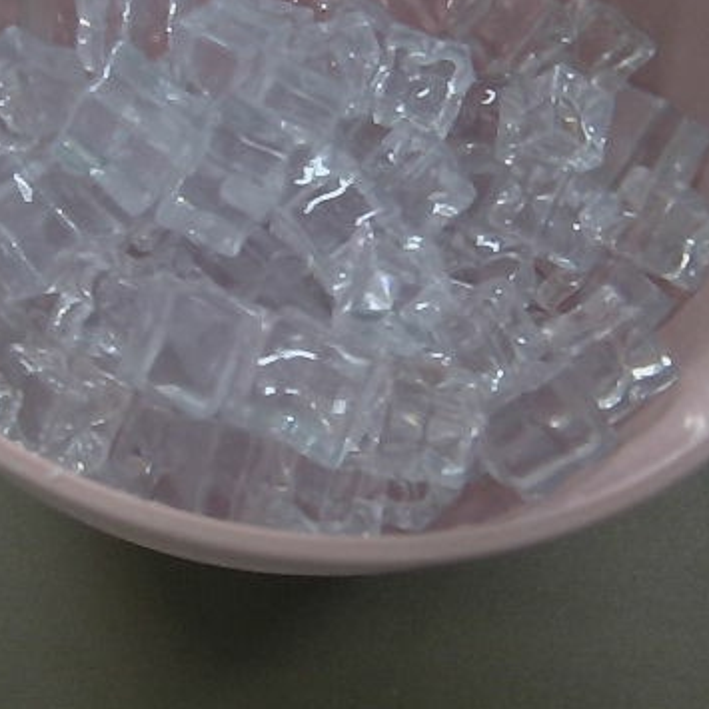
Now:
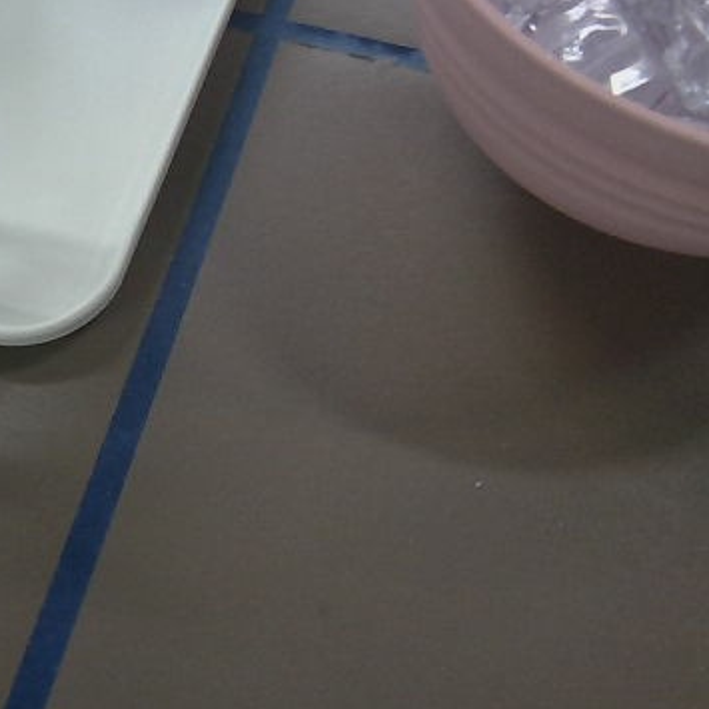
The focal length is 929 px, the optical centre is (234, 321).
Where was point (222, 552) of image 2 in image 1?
out of view
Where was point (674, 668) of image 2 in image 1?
out of view
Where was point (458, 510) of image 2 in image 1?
out of view
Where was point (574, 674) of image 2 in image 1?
out of view
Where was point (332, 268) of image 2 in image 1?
out of view
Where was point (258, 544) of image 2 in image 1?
out of view
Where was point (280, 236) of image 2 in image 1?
out of view
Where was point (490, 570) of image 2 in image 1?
out of view
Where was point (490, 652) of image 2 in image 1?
out of view
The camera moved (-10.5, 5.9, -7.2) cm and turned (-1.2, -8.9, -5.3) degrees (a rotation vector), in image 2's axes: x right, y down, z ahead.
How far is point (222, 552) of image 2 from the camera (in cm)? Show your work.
In image 1: out of view, so can't triangulate
Depth ≈ 25.5 cm
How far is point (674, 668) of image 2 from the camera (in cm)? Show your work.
In image 1: out of view, so can't triangulate
Depth ≈ 24.2 cm
